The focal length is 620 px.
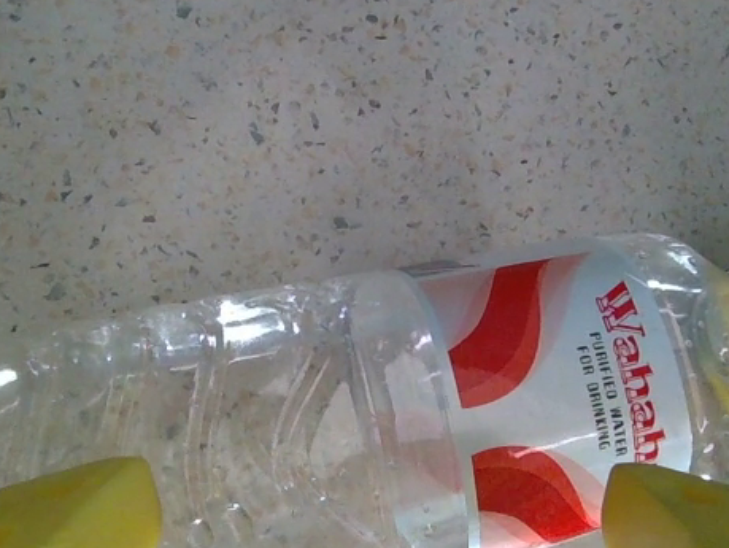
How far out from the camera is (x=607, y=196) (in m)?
0.190

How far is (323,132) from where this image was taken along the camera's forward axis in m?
0.166

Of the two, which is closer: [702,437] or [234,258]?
[702,437]

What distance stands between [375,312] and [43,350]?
80 millimetres

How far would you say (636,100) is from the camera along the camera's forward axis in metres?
0.195

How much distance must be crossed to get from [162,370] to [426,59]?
0.110 metres

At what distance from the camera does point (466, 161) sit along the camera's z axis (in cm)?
17.7

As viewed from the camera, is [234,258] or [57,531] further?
[234,258]

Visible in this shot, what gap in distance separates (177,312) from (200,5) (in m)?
0.079

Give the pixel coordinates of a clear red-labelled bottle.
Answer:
(383,429)

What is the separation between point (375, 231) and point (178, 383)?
0.064 metres

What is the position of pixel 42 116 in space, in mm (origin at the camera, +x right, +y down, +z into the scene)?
(-77, -38, 147)

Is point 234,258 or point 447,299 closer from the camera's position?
point 447,299

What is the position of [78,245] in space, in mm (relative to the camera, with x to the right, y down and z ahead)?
(-68, -7, 147)

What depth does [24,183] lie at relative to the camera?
14.5 cm

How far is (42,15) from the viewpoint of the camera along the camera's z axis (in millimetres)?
148

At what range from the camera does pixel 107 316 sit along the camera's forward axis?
0.486ft

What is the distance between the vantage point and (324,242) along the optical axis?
164 millimetres
